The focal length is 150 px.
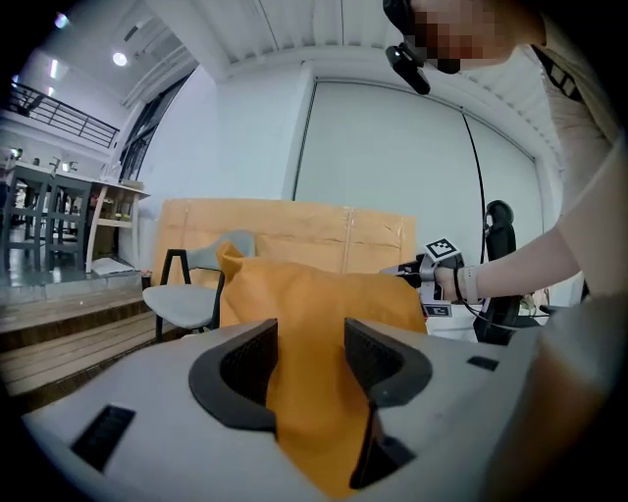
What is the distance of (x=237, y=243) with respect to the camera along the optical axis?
2.548ft

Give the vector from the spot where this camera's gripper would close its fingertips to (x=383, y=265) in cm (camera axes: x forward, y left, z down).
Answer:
(67.4, -39.0, 4.0)

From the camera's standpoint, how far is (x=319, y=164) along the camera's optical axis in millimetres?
1086

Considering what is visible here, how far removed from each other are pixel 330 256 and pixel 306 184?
0.626m

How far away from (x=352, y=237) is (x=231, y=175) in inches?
38.23

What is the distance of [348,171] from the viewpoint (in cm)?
105.0

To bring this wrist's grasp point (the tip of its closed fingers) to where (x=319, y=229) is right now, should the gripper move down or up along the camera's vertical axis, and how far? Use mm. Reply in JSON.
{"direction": "up", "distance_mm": 159}

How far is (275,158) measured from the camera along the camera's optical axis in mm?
914

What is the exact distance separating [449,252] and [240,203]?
1.026m

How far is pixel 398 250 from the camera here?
2.543 ft

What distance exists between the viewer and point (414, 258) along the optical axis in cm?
75.7

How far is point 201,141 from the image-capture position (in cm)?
101.9

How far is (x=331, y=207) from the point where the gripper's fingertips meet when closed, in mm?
785

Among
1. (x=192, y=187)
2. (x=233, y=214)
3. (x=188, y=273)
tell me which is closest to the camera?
(x=188, y=273)

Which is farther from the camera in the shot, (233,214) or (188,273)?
(233,214)

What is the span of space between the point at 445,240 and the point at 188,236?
137.7 cm

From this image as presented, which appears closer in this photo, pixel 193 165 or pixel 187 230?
pixel 187 230

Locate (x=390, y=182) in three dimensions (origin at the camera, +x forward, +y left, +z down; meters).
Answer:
(1.002, -0.592, -0.502)

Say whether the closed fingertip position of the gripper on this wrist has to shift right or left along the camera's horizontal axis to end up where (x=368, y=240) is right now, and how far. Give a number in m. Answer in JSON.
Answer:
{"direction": "right", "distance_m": 0.307}

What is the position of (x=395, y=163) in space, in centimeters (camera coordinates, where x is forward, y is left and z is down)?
(99.0, -66.2, -67.8)

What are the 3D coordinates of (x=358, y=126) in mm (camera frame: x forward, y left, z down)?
(1032, -397, -1045)

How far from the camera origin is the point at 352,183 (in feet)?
3.431

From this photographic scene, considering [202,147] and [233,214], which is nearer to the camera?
[233,214]

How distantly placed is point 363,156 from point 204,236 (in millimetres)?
1332

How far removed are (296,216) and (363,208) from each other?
1.680ft

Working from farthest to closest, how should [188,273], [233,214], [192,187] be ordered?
1. [192,187]
2. [233,214]
3. [188,273]

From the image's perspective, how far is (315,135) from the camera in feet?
3.581
